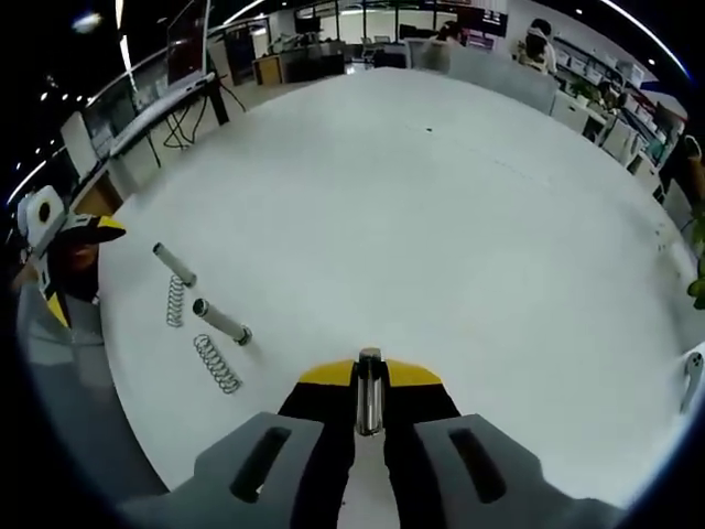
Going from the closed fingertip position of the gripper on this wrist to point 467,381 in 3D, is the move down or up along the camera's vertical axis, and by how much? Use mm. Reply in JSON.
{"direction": "down", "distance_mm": 21}

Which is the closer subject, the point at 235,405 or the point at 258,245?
the point at 235,405

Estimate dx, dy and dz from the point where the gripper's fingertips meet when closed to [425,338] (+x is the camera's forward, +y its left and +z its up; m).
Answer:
(0.030, -0.042, 0.007)

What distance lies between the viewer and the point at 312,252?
205 mm

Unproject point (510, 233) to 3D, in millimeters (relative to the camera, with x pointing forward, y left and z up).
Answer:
(207, -156, 30)

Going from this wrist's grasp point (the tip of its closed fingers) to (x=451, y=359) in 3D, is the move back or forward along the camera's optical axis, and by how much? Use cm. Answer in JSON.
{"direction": "forward", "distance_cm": 2.0}

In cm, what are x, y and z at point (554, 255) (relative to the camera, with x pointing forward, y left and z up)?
(18.8, -20.8, 0.8)

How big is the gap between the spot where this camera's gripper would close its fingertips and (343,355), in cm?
3.2

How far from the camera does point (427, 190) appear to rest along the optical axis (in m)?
0.247

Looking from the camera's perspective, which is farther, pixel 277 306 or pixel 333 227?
pixel 333 227

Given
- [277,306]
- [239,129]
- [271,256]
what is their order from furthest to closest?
[239,129]
[271,256]
[277,306]

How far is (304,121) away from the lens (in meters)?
0.392

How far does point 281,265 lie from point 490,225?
20.9 centimetres

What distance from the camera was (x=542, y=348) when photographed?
0.138m

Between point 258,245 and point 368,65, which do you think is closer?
point 258,245

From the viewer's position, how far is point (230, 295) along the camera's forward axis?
7.22 inches

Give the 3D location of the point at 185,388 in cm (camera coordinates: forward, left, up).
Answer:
(13.3, 14.8, -10.7)

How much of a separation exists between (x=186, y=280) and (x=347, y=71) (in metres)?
5.019

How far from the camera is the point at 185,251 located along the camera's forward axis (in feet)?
0.715

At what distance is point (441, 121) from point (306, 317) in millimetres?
418

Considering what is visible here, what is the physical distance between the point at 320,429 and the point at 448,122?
481mm

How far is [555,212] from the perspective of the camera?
8.92 inches

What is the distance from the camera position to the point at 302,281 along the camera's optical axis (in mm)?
189

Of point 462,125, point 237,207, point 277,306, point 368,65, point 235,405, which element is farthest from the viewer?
point 368,65

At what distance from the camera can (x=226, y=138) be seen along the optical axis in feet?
1.313

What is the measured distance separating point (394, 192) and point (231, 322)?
20.3cm

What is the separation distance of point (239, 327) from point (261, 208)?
146 millimetres
